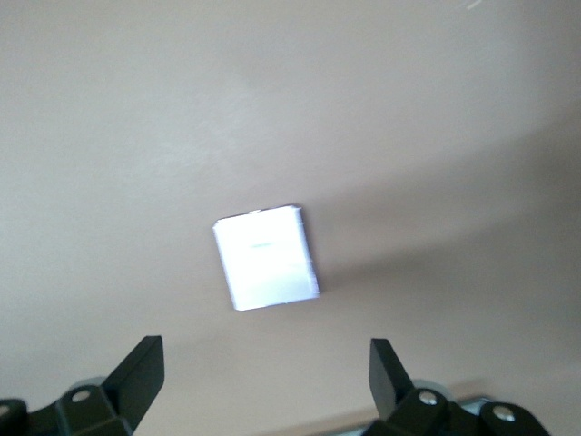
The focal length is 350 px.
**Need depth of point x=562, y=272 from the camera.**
0.303m

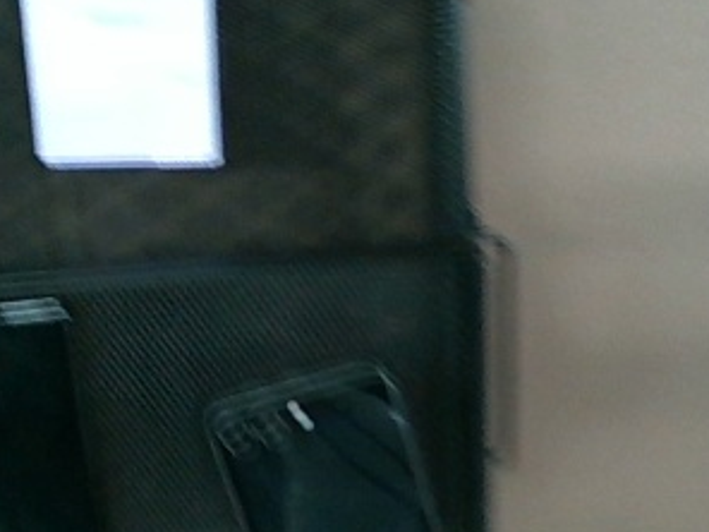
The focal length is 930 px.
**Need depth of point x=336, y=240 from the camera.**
0.466m

